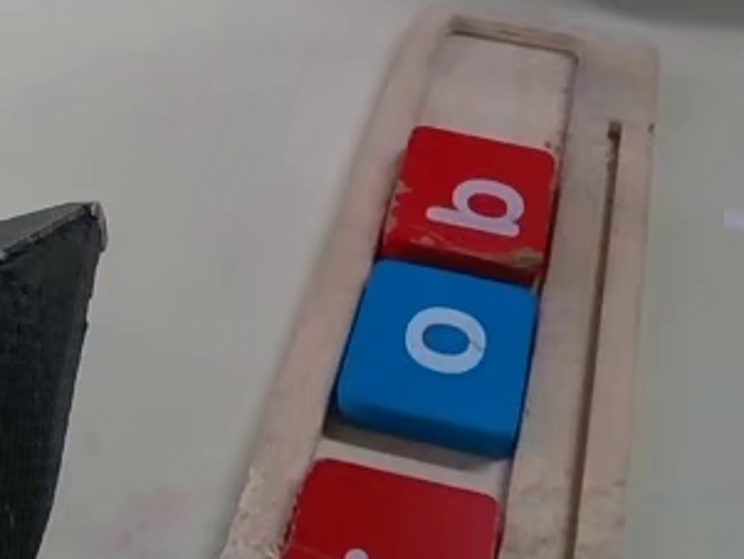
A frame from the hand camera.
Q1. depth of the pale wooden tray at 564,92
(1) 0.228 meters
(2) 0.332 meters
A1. 1

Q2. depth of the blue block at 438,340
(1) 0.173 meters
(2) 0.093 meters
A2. 1

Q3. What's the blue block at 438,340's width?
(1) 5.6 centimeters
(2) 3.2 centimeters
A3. 2

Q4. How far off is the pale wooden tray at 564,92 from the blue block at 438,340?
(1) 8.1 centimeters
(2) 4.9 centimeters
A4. 1

